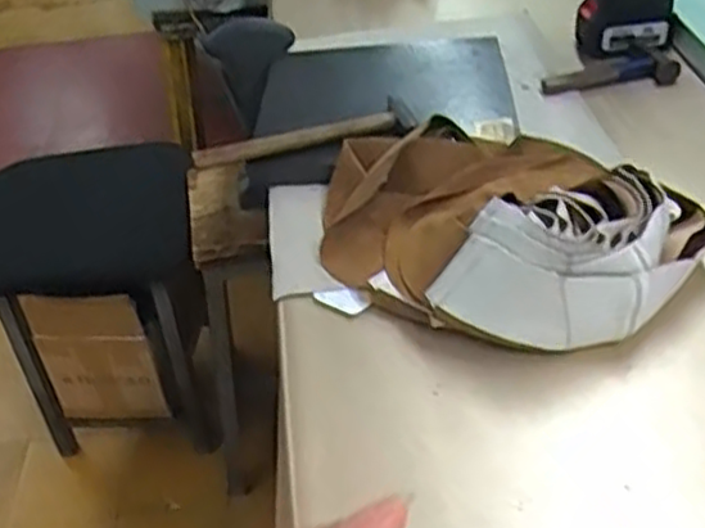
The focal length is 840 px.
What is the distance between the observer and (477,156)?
0.870 metres

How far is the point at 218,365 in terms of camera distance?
4.659ft

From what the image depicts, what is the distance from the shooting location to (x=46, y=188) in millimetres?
1497

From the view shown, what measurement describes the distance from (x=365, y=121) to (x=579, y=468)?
0.476 metres

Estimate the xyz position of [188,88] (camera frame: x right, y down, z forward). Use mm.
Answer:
(-370, -395, 1890)

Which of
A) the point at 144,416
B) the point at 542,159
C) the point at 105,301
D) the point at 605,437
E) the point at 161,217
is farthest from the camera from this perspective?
the point at 161,217

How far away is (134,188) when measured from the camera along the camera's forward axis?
162.3 cm

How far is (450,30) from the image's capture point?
117.2 cm

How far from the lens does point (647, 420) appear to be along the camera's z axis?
629 mm

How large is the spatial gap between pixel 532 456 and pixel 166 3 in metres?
1.413

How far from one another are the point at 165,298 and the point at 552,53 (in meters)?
0.694

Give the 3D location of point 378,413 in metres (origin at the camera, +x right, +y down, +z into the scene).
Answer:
(0.020, 0.117, 0.658)

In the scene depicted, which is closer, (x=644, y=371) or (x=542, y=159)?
(x=644, y=371)

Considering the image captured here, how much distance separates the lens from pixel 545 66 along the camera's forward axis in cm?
110.1

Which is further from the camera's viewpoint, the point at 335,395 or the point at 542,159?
the point at 542,159

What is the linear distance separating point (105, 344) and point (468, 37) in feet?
2.425

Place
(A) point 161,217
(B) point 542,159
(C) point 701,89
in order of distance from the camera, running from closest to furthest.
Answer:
(B) point 542,159, (C) point 701,89, (A) point 161,217

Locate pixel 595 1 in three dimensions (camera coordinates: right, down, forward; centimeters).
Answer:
(30.9, -33.4, 109.4)

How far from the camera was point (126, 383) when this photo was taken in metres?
1.390

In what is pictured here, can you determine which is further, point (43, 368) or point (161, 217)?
point (161, 217)

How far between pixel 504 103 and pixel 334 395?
0.505 metres

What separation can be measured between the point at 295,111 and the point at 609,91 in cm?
38.3

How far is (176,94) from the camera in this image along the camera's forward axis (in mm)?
1904
